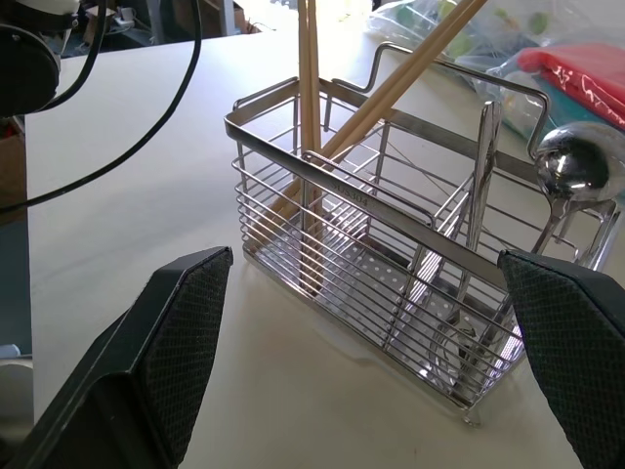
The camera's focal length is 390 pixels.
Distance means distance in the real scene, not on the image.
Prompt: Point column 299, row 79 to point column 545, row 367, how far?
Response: The distance is about 24.3 cm.

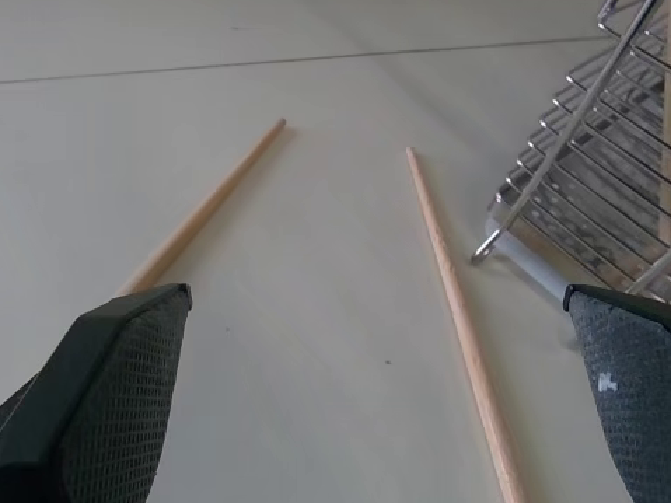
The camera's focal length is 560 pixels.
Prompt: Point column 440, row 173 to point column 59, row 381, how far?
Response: The distance is about 24.1 cm.

